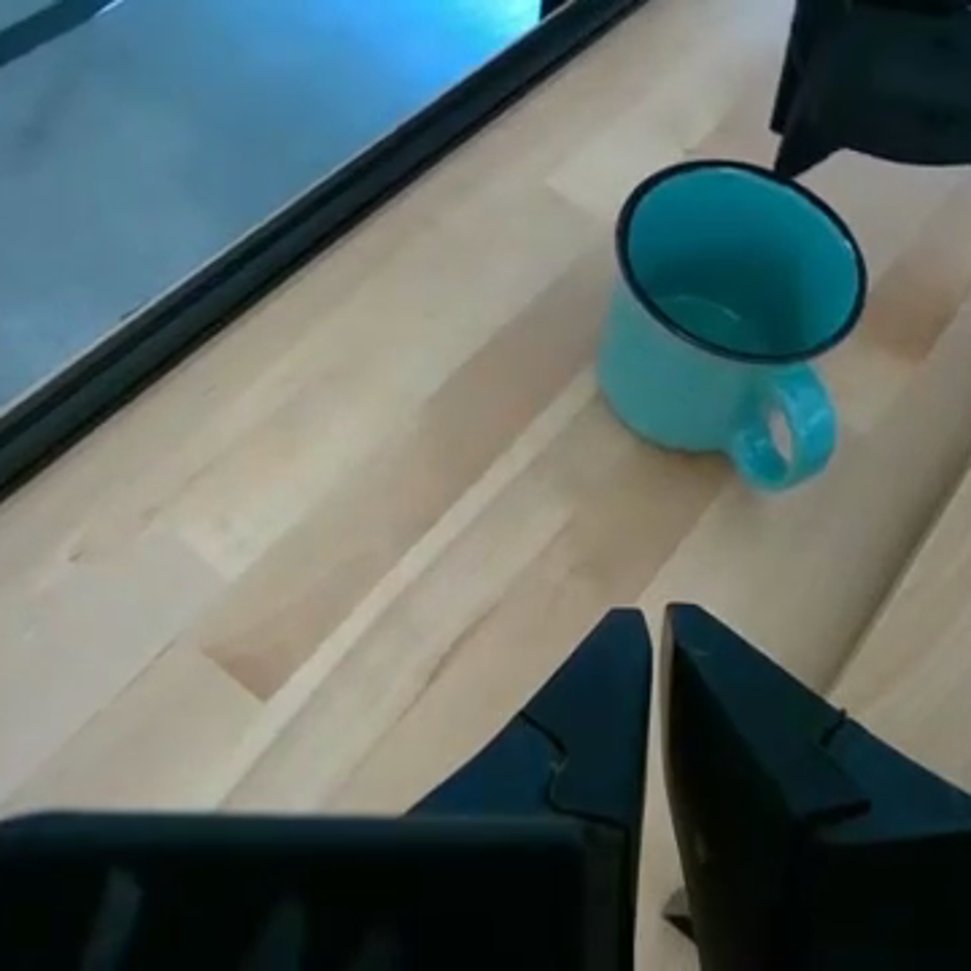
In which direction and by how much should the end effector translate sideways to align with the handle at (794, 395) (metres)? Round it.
right: 0.08
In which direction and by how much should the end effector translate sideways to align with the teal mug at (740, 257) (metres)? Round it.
right: 0.07
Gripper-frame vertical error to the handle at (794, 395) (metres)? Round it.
down: 0.03
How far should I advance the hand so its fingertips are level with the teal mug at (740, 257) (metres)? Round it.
0.36
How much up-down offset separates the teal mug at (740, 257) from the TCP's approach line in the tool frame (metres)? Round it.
up: 0.02
